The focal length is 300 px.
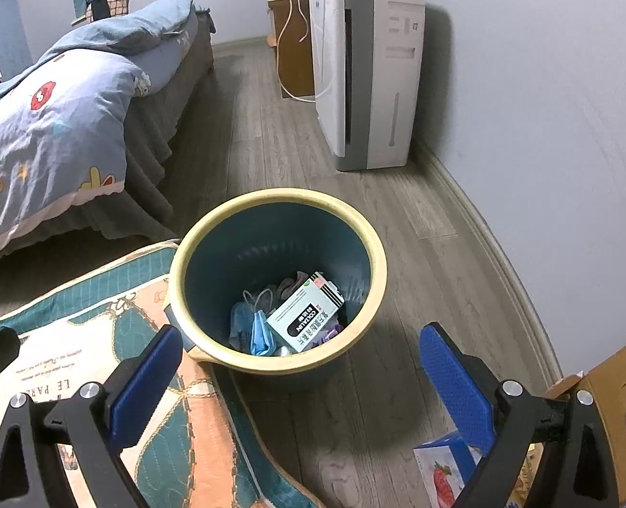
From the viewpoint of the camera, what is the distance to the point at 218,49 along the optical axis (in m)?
2.255

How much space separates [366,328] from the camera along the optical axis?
28.6cm

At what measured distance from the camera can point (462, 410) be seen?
0.073m

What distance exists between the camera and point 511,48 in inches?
14.19

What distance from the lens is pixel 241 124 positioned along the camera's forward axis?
1.113 metres

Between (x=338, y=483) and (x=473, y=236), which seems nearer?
(x=338, y=483)

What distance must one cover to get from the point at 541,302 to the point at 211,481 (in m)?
0.613

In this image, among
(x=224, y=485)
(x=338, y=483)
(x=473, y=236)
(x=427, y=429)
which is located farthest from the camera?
(x=473, y=236)

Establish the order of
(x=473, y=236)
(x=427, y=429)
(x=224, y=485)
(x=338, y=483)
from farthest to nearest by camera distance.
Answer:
1. (x=473, y=236)
2. (x=427, y=429)
3. (x=338, y=483)
4. (x=224, y=485)

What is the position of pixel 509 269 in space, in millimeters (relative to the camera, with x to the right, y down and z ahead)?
(432, 37, 543)

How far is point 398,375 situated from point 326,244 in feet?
0.920

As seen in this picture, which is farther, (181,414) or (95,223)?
(95,223)

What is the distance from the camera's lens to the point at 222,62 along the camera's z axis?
1889 millimetres

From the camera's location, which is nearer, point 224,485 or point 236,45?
point 224,485

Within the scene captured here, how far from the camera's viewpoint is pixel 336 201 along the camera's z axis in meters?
0.396

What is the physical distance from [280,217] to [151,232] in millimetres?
387

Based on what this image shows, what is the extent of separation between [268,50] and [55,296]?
2.464 metres

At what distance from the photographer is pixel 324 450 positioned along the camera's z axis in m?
0.419

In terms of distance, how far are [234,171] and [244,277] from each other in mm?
533

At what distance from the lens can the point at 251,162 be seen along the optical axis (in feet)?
3.044

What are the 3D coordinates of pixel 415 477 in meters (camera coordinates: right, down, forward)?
(0.180, 0.381, 0.373)

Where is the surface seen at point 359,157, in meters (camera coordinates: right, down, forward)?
(0.141, -0.287, 0.842)

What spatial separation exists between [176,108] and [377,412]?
1.090m
